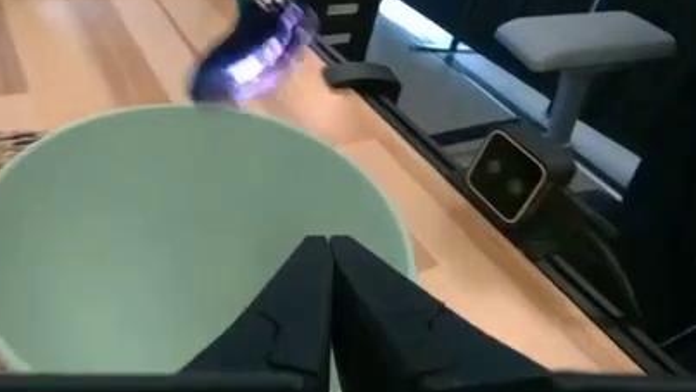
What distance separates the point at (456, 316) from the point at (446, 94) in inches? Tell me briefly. 85.6 in or so.
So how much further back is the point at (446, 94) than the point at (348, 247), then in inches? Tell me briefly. Depth difference is 81.9 in.
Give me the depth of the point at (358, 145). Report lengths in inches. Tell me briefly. The point at (358, 145) sits about 15.3 in away.
